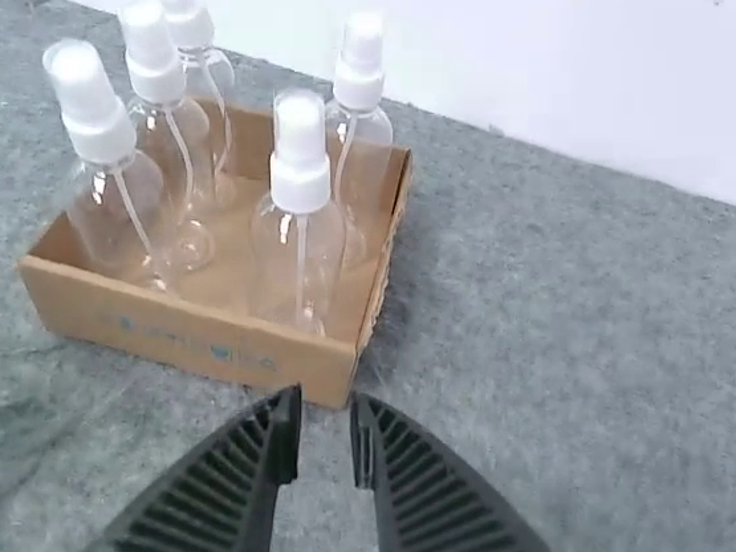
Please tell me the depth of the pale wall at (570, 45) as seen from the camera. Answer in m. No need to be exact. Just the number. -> 0.37
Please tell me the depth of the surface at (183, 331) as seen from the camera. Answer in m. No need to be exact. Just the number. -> 0.26
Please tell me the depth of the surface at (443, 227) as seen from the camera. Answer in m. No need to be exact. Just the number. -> 0.34
